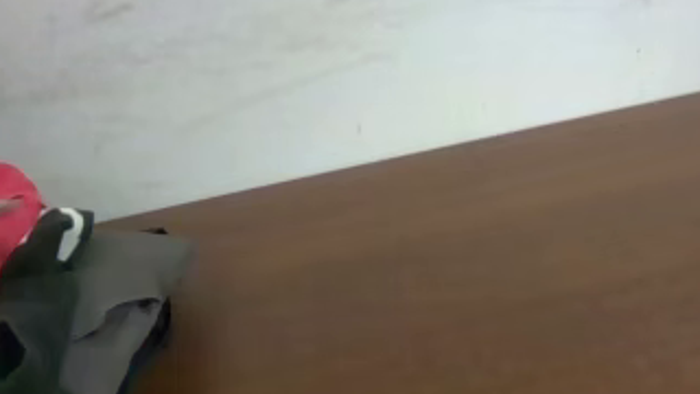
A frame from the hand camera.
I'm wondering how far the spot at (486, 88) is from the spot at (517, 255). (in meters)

Roughly 0.218 m.

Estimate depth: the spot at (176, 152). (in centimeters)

Approximately 60.4 cm.

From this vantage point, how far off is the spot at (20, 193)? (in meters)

Close to 0.416 m.

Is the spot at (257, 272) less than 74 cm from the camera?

Yes.

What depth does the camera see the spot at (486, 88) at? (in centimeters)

Estimated at 64.7 cm.

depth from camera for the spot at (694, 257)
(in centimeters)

The depth is 44.7 cm.

